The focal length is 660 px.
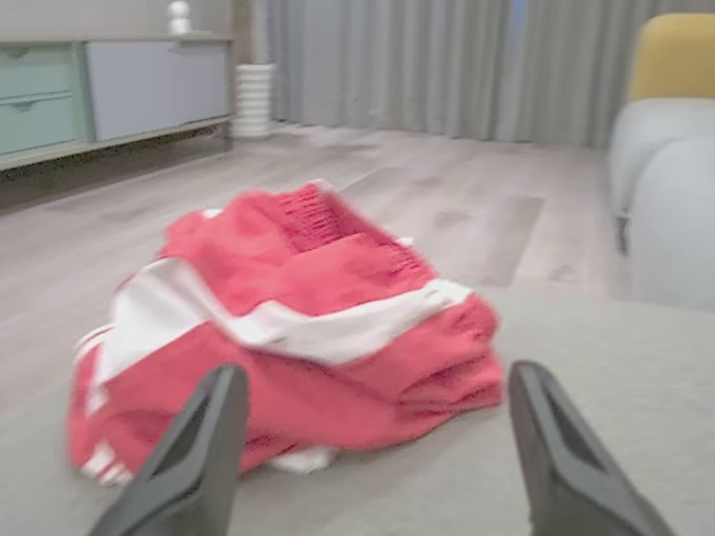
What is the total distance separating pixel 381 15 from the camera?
382.4 centimetres

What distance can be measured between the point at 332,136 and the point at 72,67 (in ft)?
5.540

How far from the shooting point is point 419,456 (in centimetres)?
29.3

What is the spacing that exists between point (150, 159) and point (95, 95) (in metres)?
0.650

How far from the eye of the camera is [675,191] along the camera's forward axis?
3.770 ft

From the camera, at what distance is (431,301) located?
33.0 centimetres

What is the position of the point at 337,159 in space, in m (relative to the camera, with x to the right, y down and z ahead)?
(-0.086, -0.488, 3.069)

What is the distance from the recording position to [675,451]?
0.963 ft

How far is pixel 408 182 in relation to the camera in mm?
2673

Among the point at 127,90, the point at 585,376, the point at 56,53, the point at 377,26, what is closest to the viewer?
the point at 585,376

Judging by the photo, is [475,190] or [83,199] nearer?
[83,199]

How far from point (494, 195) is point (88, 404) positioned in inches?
90.76

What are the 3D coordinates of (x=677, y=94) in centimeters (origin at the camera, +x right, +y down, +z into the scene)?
(127.3, -69.0, 265.4)

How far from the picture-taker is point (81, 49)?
7.157ft

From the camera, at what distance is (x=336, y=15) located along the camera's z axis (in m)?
3.899

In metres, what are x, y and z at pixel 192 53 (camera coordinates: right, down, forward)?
(-0.656, -0.854, 2.754)

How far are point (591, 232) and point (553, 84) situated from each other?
1.841m

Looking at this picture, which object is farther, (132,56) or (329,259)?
(132,56)

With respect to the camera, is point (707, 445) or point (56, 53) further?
point (56, 53)

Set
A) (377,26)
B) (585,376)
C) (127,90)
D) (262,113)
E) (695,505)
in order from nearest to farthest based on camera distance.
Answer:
1. (695,505)
2. (585,376)
3. (127,90)
4. (262,113)
5. (377,26)

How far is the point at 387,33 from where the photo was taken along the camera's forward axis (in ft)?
12.591

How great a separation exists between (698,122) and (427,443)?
176.4cm

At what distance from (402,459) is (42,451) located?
173 mm
